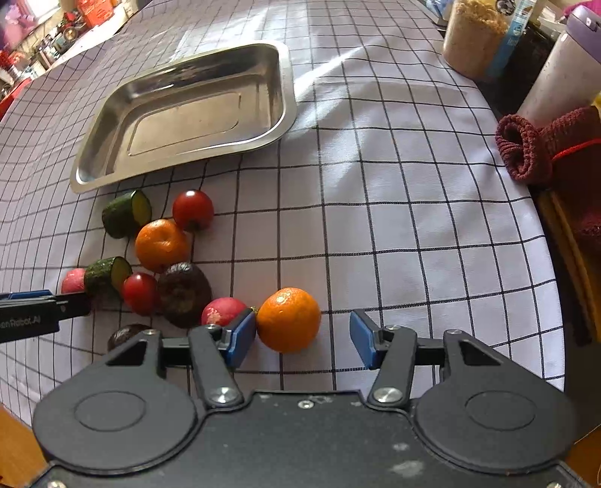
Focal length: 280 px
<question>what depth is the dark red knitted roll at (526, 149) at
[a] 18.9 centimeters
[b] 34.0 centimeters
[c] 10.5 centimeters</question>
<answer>a</answer>
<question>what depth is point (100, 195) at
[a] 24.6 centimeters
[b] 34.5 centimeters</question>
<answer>a</answer>
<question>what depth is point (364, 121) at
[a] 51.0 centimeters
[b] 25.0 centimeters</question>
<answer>b</answer>
